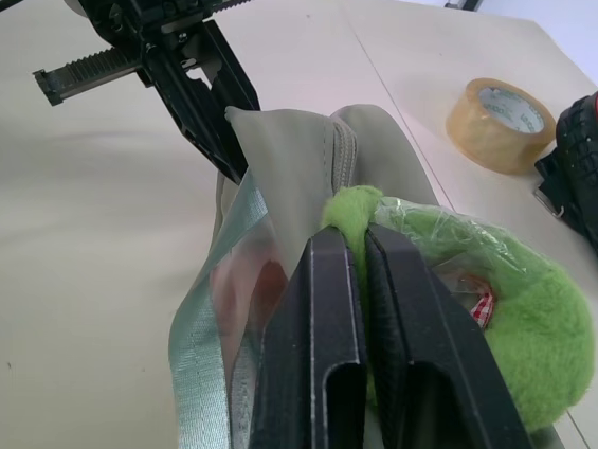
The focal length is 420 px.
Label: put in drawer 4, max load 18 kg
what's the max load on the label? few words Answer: 18 kg max
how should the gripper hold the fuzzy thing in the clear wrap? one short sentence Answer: Grip it gently so the thin plastic doesn't tear.
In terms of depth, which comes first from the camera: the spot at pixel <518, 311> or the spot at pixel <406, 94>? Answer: spot at pixel <518, 311>
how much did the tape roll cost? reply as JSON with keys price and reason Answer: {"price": null, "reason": "can't tell the cost from a photo"}
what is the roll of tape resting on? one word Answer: Table
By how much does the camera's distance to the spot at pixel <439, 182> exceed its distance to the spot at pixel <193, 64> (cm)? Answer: 20.8
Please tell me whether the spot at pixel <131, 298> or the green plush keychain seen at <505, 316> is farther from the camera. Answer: spot at pixel <131, 298>
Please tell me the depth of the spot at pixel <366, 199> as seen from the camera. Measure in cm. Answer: 10.2
